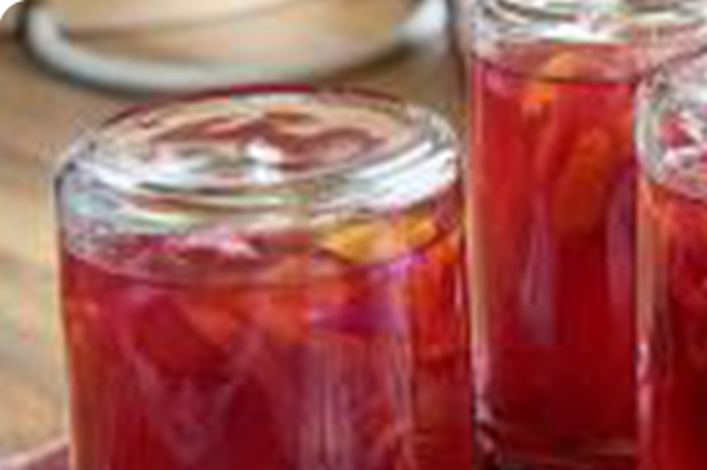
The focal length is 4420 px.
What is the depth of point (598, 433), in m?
0.854
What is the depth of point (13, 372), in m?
0.935
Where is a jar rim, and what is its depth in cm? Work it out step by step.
Pixel: (268, 151)
Endpoints: (62, 159), (454, 151)
Size in the image = sqrt((454 - 62)^2 + (159 - 151)^2) = 392 px
Actual size ≈ 6.8 cm
Distance from the camera = focal length * actual size / size in the image = 4420 * 6.8 / 392 = 76.7 cm
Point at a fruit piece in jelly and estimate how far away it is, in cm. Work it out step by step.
Pixel: (380, 240)
Endpoints: (322, 248), (438, 229)
Size in the image = sqrt((438 - 322)^2 + (248 - 229)^2) = 118 px
Actual size ≈ 2.0 cm
Distance from the camera = focal length * actual size / size in the image = 4420 * 2.0 / 118 = 74.9 cm
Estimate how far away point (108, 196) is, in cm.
74.9
